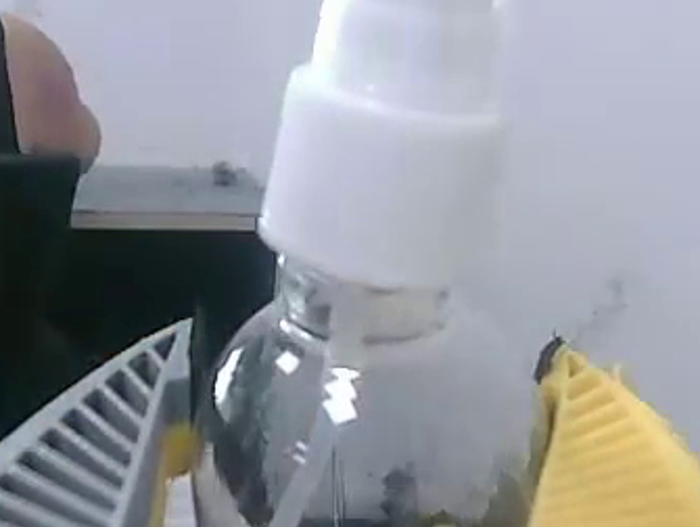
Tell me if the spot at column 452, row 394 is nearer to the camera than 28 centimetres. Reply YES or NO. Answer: YES.
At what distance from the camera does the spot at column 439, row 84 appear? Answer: That's 10.3 centimetres.
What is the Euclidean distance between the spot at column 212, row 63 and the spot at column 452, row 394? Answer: About 187.6 centimetres, straight-line.
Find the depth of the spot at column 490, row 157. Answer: Roughly 10.7 centimetres.
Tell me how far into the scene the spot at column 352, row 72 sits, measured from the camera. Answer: I'd say 10.5 centimetres.
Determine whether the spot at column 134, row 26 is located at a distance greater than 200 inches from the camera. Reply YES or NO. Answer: NO.
